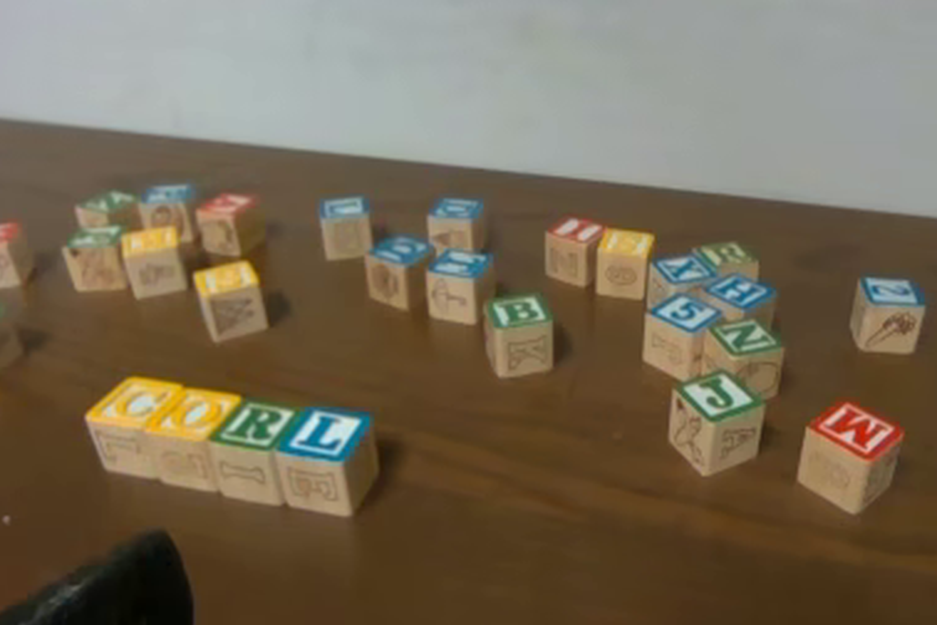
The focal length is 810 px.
Before the grasp: does the wooden block located at 849,437 fit within a 5 centimeters grip aperture? (Y/N) Y
At what distance from the camera does the wooden block located at 849,437 appear? Round it. Use a full sentence. The camera depth at the wooden block located at 849,437 is 33 centimeters.
